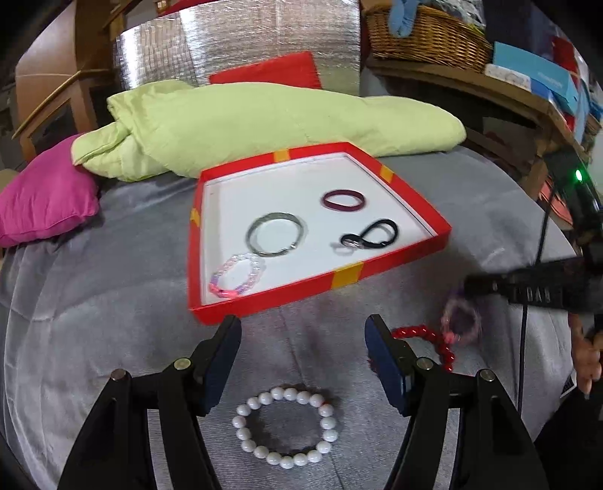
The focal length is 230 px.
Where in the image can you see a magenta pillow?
(41, 199)

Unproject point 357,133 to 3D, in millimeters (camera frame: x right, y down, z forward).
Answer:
(103, -230, 373)

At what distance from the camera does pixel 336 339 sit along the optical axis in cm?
17.3

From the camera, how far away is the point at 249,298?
179mm

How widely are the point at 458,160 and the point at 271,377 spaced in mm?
571

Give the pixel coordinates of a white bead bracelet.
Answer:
[286,426]

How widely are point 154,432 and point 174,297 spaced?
5.41 inches

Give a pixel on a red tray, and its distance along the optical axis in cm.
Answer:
(320, 283), 19.3 cm

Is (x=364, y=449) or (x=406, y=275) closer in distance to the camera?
(x=364, y=449)

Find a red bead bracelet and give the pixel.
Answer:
(426, 336)

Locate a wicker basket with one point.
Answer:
[426,34]

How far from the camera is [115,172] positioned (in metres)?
0.307

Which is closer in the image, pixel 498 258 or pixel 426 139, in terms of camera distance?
pixel 498 258

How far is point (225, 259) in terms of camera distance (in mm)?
240

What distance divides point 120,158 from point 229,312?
0.366 m

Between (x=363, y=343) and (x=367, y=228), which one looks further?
(x=367, y=228)

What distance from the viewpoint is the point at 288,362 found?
0.536ft

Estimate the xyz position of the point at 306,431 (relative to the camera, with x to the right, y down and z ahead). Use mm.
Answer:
(4, 118, 126)

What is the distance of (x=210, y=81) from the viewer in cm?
65.5

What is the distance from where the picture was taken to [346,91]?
0.802m

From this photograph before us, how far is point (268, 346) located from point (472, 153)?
2.160 ft

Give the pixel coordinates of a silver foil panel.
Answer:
[234, 41]

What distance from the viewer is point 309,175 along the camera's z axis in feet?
1.134
